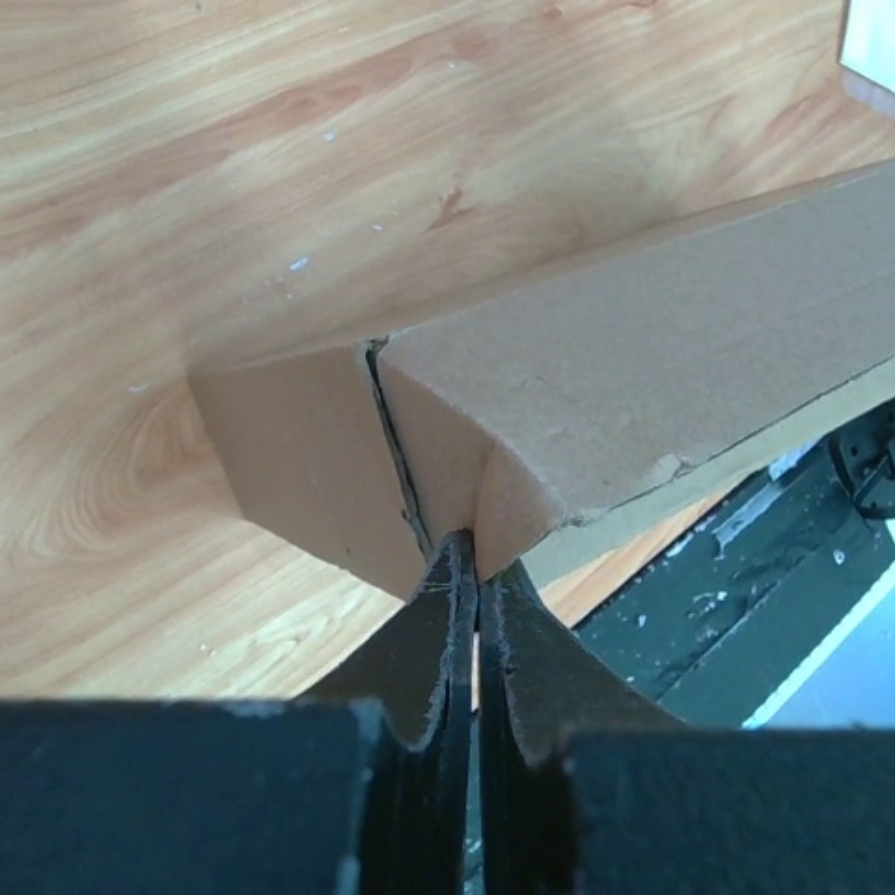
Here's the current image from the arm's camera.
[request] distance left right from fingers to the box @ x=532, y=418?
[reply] 9 millimetres to the right
